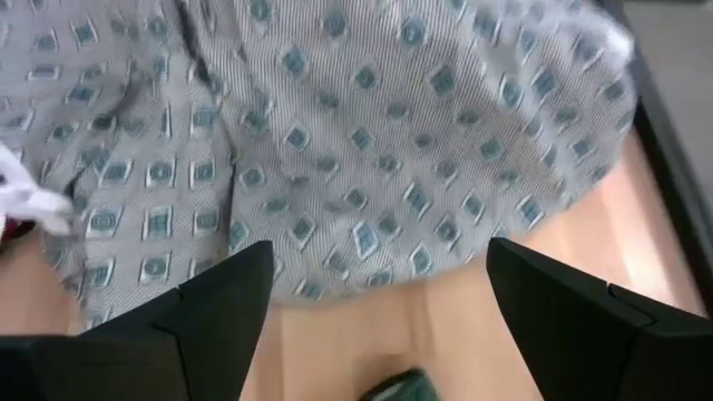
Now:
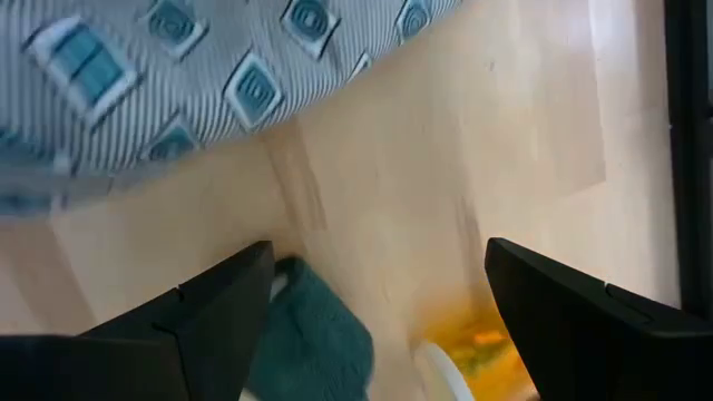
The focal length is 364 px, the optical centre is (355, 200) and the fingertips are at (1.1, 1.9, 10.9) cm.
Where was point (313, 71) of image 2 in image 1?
[446, 257]
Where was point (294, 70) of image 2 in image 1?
[438, 254]
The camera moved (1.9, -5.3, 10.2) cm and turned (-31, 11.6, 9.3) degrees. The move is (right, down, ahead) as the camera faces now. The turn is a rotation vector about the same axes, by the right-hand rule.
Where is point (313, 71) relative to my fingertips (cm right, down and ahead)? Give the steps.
In image 1: (446, 257)
Lens distortion: small
Without the rotation = (446, 257) rotated by (31, -11.6, -9.3) degrees = (364, 43)
Parallax in x = 364 − 313 = 51 px
Pixels from centre = 364 − 355 = 9 px
Depth = (focal length × move right − pixels from centre × move ahead) / parallax = (364 × 1.9 − 9 × 10.2) / 51 = (691.6 − 91.8) / 51 = 599.8 / 51 = 11.8 cm
Right of the camera = (x − centre x) × depth / focal length = (313 − 355) × 11.8 / 364 = -1.4 cm
Down from the camera = (y − centre y) × depth / focal length = (71 − 200) × 11.8 / 364 = -4.2 cm
Offset = (right, down, depth) − fingertips = (-1.4, -4.2, 11.8) − (1.1, 1.9, 10.9) = (-2.5, -6.1, 0.9) cm
Is that point where the fingertips would close? no
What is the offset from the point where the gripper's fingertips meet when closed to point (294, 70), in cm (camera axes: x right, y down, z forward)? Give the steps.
In image 1: (438, 254)
Lens distortion: small
Without the rotation = (438, 254) rotated by (31, -11.6, -9.3) degrees = (356, 41)
Parallax in x = 356 − 294 = 62 px
Pixels from centre = 356 − 355 = 1 px
Depth = (focal length × move right − pixels from centre × move ahead) / parallax = (364 × 1.9 − 1 × 10.2) / 62 = (691.6 − 10.2) / 62 = 681.4 / 62 = 11.0 cm
Right of the camera = (x − centre x) × depth / focal length = (294 − 355) × 11.0 / 364 = -1.8 cm
Down from the camera = (y − centre y) × depth / focal length = (70 − 200) × 11.0 / 364 = -3.9 cm
Offset = (right, down, depth) − fingertips = (-1.8, -3.9, 11.0) − (1.1, 1.9, 10.9) = (-2.9, -5.8, 0.1) cm
Is that point where the fingertips would close? no
